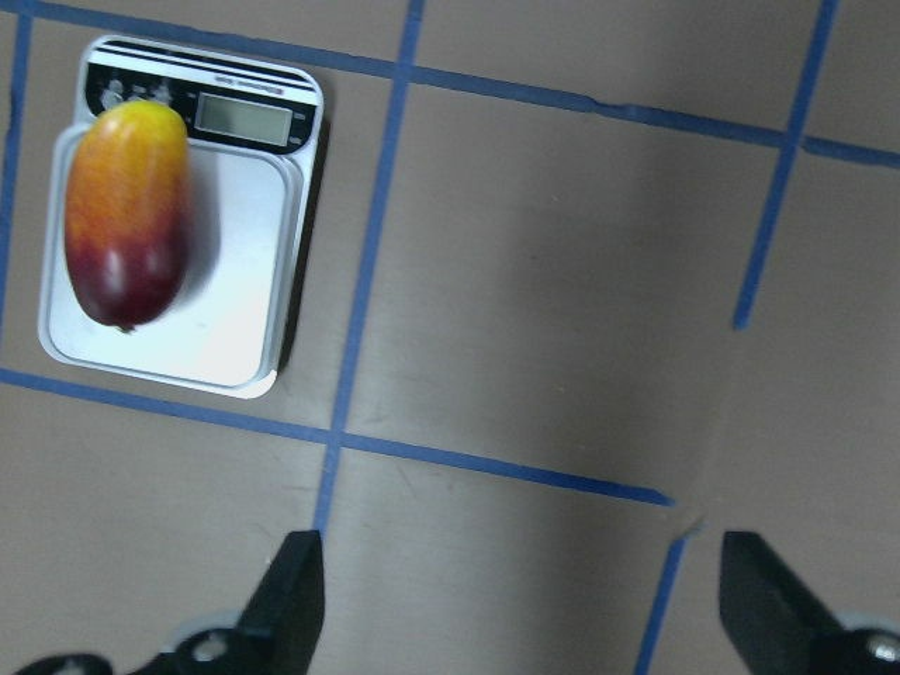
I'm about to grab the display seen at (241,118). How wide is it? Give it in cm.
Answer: My estimate is 2.2 centimetres.
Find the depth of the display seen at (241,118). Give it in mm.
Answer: 384 millimetres, roughly.
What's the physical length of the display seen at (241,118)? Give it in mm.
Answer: Around 56 millimetres long.
